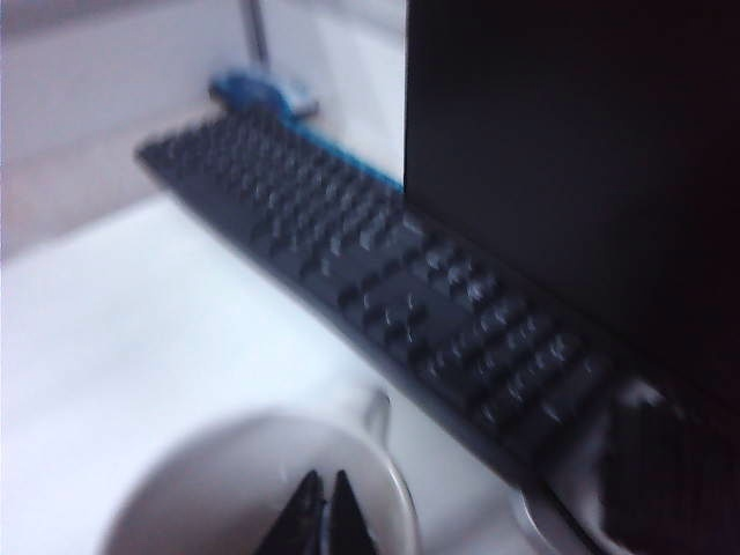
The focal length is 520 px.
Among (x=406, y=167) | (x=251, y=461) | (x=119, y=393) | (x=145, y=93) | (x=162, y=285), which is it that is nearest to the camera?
(x=251, y=461)

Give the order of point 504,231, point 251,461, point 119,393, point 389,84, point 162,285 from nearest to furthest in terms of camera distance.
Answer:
1. point 251,461
2. point 504,231
3. point 119,393
4. point 162,285
5. point 389,84

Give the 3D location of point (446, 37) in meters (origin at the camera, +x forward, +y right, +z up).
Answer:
(0.216, 0.029, 0.098)

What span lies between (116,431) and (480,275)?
23.6 cm

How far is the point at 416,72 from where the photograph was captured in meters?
0.24

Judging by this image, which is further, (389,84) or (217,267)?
(389,84)

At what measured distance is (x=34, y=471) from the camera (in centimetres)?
28.2

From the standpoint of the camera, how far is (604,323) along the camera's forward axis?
0.21m

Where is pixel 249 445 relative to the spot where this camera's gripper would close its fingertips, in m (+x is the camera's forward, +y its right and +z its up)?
(0.071, -0.031, -0.016)

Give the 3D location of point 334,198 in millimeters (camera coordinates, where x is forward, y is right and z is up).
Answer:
(411, -33, 61)

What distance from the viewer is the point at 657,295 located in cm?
18.8

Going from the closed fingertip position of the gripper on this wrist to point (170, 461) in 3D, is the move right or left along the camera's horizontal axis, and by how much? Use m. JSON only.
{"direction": "left", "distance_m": 0.051}

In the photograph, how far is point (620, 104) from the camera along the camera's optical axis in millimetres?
168

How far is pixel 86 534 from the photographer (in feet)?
0.84

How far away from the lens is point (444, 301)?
0.33 m

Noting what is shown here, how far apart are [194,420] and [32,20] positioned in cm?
48.1

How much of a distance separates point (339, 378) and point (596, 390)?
14.4 centimetres

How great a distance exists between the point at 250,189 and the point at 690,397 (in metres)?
0.34

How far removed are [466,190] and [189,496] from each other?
172 mm

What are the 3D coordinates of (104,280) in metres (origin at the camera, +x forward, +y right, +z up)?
(0.387, -0.199, -0.003)

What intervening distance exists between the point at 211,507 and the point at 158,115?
0.62m

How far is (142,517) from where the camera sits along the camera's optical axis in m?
0.15

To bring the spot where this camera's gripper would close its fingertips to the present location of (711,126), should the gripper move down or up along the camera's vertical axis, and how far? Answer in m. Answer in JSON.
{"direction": "up", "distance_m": 0.079}

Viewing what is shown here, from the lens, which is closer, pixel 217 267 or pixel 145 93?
pixel 217 267

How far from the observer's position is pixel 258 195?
0.42 metres

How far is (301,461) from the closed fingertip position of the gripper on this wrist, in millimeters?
82

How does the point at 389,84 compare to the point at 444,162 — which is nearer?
the point at 444,162
